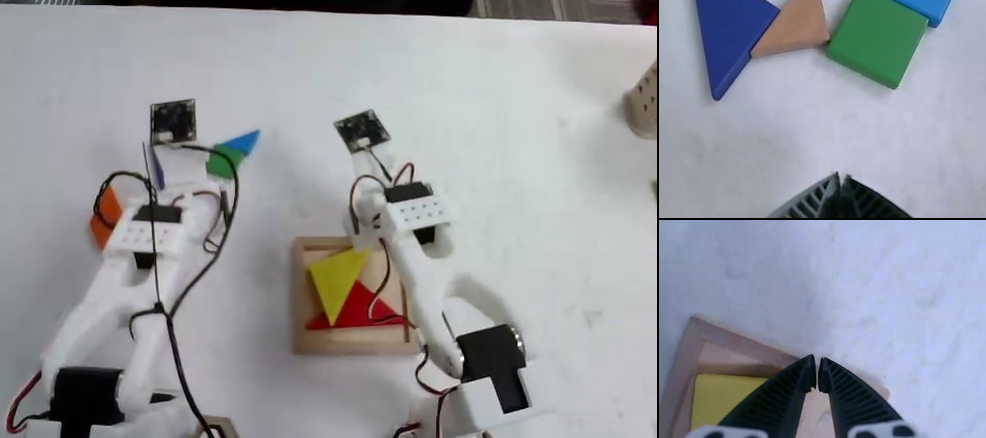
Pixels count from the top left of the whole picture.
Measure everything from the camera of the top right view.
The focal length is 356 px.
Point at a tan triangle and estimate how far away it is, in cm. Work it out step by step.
Pixel: (796, 20)
Opposite edges: (780, 11), (824, 42)
Apparent size = √((824 − 780)² + (42 − 11)²) = 54 px
Actual size ≈ 2.5 cm
Distance from the camera = focal length × actual size ÷ apparent size = 356 × 2.5 ÷ 54 = 16.5 cm
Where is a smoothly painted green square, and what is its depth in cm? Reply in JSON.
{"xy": [878, 35], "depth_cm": 16.6}
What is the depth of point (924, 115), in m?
0.167
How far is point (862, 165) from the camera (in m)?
0.162
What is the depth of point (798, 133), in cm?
16.2
